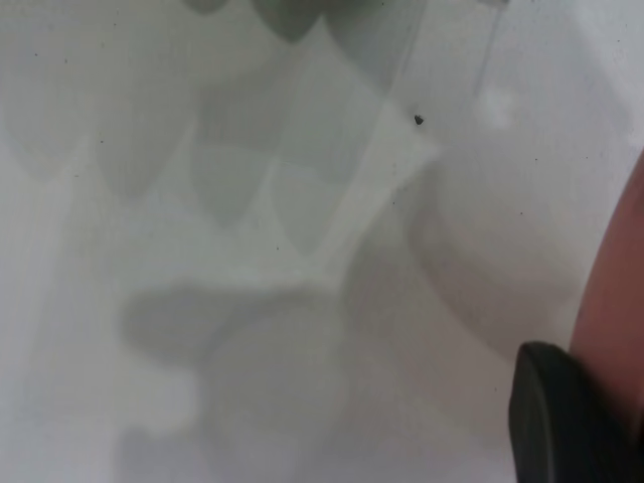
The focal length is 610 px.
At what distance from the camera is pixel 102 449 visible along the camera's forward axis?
0.842 feet

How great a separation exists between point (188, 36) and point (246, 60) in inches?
1.08

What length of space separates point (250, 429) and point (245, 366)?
0.087ft

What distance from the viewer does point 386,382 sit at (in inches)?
10.99

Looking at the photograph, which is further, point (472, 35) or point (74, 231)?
point (472, 35)

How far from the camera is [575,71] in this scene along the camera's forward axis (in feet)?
1.03

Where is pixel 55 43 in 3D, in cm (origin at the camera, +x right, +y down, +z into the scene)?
(-11.9, -9.0, 27.2)

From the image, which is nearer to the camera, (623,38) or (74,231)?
(74,231)

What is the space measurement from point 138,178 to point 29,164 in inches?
1.75

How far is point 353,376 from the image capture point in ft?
0.91

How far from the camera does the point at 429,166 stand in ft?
0.97

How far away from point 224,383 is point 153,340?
0.04 metres

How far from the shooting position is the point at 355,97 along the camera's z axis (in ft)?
0.96

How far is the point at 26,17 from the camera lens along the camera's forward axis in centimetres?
27.1

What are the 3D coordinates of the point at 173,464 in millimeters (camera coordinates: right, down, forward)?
(-65, 91, 261)

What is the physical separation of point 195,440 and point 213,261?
0.08m

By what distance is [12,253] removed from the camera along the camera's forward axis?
0.850ft

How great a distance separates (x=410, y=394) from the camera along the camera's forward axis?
0.920 ft

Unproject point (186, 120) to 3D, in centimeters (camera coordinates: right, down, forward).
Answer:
(-6.4, -5.8, 27.7)

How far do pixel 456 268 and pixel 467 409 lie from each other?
0.07 meters

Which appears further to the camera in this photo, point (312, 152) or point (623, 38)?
point (623, 38)
